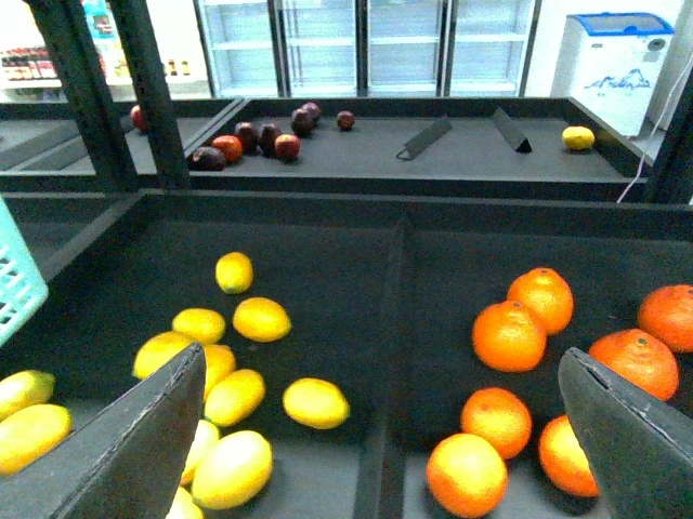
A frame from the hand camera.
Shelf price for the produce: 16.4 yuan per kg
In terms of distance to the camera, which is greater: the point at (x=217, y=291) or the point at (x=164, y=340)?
The point at (x=217, y=291)
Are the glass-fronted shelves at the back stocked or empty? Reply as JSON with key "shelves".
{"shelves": "empty"}
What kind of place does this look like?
It looks like the produce section of a shop, with fruit laid out in black display bins.
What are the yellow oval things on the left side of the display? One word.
Lemons
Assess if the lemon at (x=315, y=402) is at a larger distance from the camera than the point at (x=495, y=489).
Yes
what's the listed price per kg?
16.4 yuan per kg
